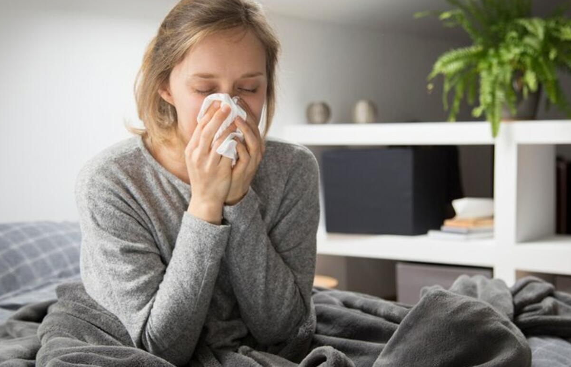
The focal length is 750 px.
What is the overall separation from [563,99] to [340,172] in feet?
3.02

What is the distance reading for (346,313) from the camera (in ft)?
4.85

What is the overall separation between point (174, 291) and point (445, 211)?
7.33ft

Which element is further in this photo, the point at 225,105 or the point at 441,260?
the point at 441,260

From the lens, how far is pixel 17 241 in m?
2.31

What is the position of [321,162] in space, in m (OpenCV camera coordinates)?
(0.18, -0.10, 3.66)

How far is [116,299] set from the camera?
4.14 ft

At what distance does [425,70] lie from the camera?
4.28 meters

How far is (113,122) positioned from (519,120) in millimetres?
1566

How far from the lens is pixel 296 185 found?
147cm

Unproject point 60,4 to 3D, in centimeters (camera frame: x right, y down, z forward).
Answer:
(-80, -63, 262)

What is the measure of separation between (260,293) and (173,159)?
12.0 inches

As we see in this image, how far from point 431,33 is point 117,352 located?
3.46 meters

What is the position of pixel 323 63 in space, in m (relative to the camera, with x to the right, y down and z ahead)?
(0.19, -0.59, 3.69)

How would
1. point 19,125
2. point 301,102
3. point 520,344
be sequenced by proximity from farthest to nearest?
point 301,102 → point 19,125 → point 520,344

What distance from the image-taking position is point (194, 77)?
1.30m

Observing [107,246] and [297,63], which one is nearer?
[107,246]

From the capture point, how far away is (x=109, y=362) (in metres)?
1.08

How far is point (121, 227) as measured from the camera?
4.22 feet

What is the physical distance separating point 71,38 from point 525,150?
173 centimetres

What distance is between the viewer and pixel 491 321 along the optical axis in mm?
1176

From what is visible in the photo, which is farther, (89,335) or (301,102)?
(301,102)

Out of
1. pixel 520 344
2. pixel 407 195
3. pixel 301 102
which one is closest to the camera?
pixel 520 344
